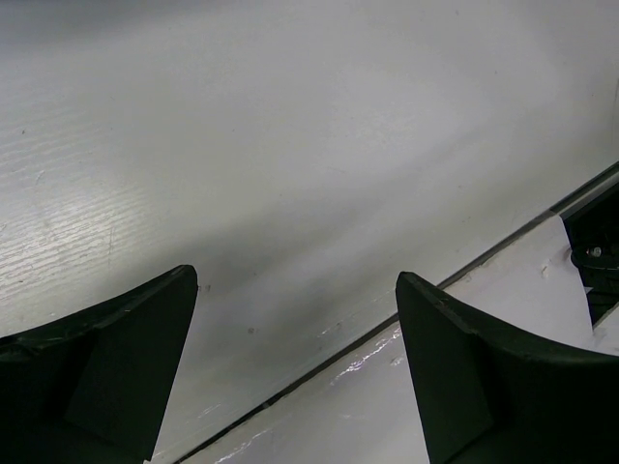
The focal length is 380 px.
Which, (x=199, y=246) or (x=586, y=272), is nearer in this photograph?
(x=199, y=246)

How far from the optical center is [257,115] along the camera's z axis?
0.813ft

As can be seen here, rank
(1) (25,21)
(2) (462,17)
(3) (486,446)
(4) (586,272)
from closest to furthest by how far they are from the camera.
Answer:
(3) (486,446)
(1) (25,21)
(2) (462,17)
(4) (586,272)

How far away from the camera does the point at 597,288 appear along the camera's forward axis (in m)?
0.373

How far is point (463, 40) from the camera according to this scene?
0.324 metres

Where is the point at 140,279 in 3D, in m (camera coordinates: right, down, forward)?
(-0.096, 0.025, 0.216)

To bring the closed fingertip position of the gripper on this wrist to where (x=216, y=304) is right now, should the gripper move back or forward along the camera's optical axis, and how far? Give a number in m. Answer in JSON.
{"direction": "forward", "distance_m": 0.082}

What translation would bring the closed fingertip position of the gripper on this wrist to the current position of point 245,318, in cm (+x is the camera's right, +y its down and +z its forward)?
(-3.4, 3.5, 8.8)

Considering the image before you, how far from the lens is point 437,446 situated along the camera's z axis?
0.336ft

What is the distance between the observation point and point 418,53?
30.4 cm

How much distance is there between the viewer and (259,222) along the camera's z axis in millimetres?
245

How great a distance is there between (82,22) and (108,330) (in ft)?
0.670

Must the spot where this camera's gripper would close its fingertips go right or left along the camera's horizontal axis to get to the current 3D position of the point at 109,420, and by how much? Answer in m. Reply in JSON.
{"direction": "left", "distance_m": 0.041}

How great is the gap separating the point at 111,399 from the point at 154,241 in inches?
5.63

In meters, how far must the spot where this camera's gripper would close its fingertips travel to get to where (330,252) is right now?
0.116

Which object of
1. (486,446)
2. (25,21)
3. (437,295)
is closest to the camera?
(486,446)

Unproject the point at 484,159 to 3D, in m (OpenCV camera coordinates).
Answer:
(0.151, -0.066, 0.327)

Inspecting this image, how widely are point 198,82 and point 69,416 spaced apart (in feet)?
0.683

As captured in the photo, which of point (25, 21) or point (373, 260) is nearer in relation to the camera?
point (25, 21)

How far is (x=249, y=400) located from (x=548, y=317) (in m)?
0.280

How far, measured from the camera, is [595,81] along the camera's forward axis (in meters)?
0.397

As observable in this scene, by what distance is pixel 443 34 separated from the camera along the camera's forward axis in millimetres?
316

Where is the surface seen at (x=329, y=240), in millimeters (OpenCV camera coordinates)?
(14, 3, 264)

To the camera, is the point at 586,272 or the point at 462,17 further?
the point at 586,272

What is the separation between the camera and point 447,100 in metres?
0.314

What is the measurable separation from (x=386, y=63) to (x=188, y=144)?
0.165 metres

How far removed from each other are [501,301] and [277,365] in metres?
0.202
